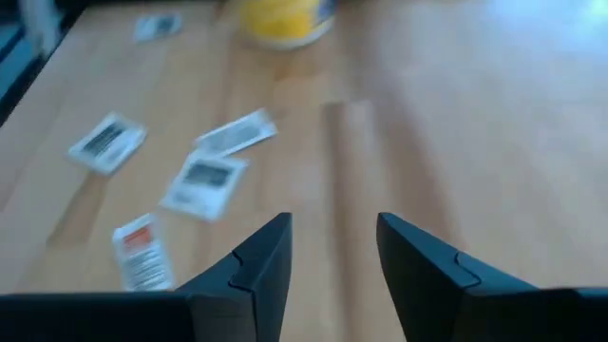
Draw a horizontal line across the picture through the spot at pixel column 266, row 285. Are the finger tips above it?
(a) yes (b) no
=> a
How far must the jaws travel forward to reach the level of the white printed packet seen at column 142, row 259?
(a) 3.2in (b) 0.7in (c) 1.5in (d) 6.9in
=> a
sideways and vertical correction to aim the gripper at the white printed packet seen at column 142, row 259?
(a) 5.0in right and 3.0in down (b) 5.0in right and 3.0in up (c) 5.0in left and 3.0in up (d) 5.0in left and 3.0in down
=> d
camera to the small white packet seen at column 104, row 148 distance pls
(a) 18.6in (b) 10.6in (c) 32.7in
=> b
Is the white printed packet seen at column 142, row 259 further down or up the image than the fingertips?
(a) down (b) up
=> a
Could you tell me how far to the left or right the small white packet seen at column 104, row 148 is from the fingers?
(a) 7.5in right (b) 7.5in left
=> b
